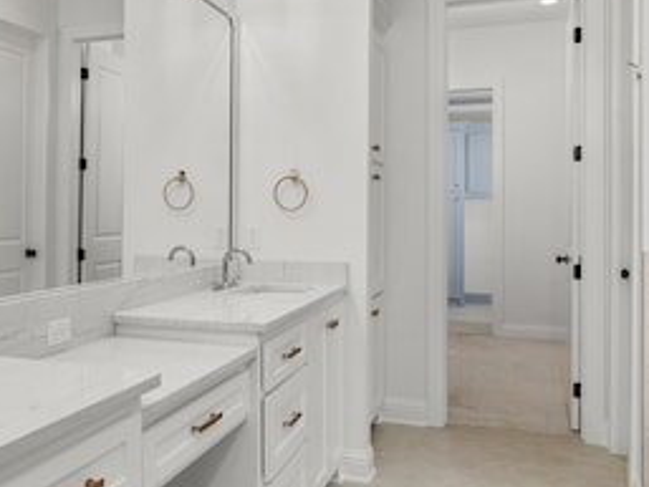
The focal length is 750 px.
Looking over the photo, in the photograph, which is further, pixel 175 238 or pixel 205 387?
pixel 175 238

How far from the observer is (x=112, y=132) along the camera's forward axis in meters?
2.35

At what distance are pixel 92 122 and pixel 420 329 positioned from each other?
8.17 feet

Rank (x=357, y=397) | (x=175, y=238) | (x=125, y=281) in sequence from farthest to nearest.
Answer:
(x=357, y=397) > (x=175, y=238) > (x=125, y=281)

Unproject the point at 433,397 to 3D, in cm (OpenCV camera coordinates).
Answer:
(54, 83, 426)

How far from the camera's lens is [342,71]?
337 cm

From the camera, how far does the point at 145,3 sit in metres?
2.52

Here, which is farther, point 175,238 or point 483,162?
point 483,162

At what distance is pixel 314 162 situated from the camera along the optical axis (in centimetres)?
340

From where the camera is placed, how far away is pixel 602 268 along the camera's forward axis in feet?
13.5

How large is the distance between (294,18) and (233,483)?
211cm

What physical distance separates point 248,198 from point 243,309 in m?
0.99

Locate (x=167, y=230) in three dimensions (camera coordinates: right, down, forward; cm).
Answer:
(-61, -5, 280)

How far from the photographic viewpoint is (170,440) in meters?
1.68

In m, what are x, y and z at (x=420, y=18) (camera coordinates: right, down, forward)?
(0.49, -1.24, 4.26)

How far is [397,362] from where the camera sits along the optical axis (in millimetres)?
4290

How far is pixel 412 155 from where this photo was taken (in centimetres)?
422

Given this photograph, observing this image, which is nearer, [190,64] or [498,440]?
[190,64]

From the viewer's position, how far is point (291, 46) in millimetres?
3409

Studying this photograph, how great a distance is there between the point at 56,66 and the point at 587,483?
2866 mm

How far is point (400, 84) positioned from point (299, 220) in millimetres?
1255

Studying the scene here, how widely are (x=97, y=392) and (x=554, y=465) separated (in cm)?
298

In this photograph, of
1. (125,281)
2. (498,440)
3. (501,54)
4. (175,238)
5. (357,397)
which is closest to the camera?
(125,281)
